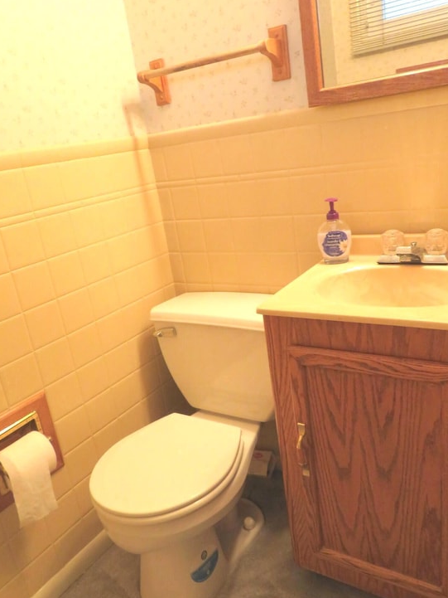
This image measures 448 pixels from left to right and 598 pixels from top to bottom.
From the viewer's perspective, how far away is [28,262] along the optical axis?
1.31 metres

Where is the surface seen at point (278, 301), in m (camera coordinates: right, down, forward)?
(0.12, 0.01, 1.09)

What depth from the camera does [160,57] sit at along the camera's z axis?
1.55 metres

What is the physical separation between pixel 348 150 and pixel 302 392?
26.8 inches

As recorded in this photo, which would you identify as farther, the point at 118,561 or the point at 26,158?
the point at 118,561

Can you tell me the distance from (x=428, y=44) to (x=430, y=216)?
0.41 m

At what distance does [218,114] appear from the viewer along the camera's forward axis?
4.93 ft

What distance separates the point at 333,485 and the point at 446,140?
0.90 m

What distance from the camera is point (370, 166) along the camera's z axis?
1.31 meters

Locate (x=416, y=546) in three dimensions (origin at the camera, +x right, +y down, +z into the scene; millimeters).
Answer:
(437, 562, 1072)

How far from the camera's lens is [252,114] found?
1.44 meters

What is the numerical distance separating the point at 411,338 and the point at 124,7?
137cm

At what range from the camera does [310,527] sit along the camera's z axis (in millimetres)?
1219

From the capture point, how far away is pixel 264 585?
1354mm

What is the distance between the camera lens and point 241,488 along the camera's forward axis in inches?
51.1

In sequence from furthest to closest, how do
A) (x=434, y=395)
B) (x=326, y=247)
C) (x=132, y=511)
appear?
(x=326, y=247), (x=132, y=511), (x=434, y=395)

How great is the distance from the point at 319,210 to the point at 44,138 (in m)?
0.80

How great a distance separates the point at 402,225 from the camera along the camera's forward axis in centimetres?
132

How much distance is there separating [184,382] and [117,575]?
623 mm

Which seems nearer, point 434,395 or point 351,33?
point 434,395

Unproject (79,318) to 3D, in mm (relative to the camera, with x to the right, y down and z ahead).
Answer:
(-439, 61, 1457)

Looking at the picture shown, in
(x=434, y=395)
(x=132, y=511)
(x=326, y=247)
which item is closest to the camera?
(x=434, y=395)

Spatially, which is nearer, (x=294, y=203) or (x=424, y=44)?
(x=424, y=44)
